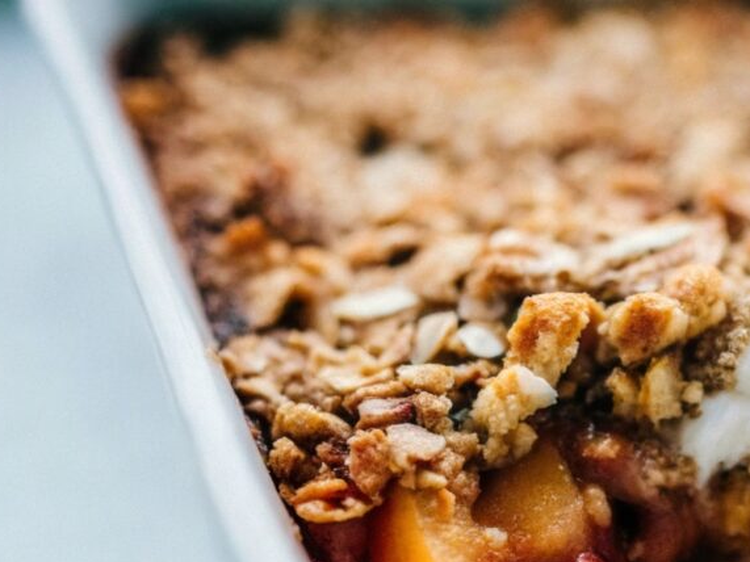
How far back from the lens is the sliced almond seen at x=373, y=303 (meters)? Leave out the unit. 0.329
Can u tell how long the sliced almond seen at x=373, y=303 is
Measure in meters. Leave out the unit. 0.014
